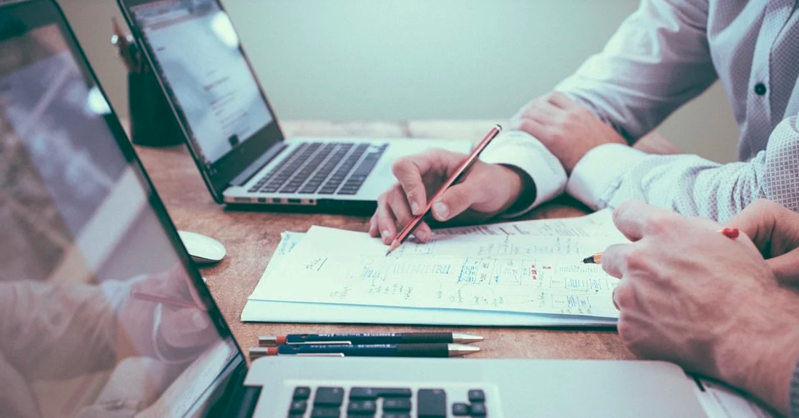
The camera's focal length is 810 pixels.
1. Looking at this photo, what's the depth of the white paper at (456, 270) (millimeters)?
Close to 643 mm.
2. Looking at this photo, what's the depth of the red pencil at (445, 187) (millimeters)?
Close to 720 mm.
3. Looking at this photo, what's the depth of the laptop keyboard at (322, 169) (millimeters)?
Close to 866 mm.
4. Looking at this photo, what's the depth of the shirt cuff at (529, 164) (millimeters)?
Close to 796 mm.
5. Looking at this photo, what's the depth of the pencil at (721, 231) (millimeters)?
Close to 558 mm.
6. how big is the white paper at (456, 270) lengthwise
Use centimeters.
Estimated 28.1 cm.
